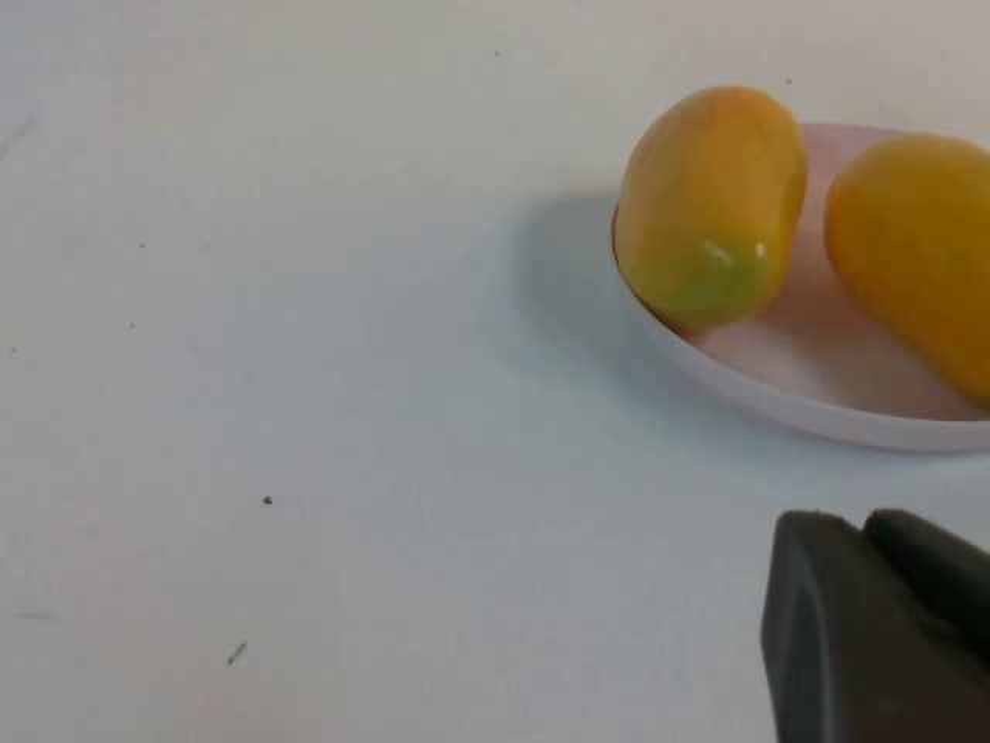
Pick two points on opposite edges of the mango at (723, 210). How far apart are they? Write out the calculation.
Real span ≈ 5.8 cm
Endpoints: (623, 186), (794, 227)
Span in pixels = √((794 − 623)² + (227 − 186)²) = 176 px
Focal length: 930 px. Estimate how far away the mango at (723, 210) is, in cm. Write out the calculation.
Distance = focal length × real span / span in pixels = 930 × 5.8 / 176 = 30.6 cm
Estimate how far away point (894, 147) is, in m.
0.31
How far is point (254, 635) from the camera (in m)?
0.25
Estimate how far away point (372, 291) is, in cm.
36.1
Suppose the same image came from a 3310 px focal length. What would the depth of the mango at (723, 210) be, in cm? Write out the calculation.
Distance = focal length × real span / span in pixels = 3310 × 5.8 / 176 = 109.1 cm
